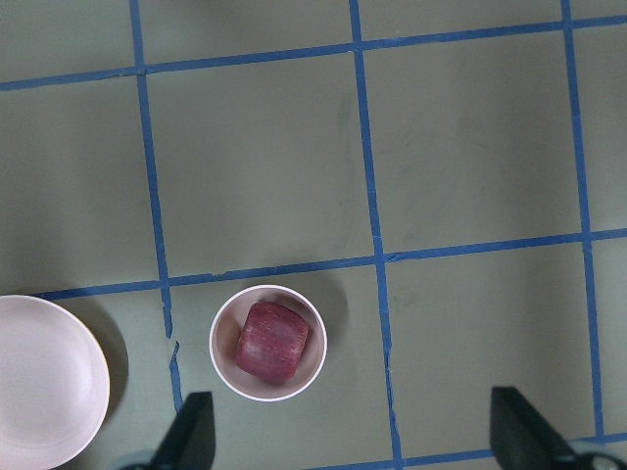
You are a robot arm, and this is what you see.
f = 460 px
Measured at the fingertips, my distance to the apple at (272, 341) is 30.8 centimeters.
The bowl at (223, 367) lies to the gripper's left.
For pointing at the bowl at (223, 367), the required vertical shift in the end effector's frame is down.
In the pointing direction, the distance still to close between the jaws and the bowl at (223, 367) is 30.1 centimeters.
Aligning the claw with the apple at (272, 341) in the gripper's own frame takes 5.8 centimeters to the left and 7.9 centimeters down.
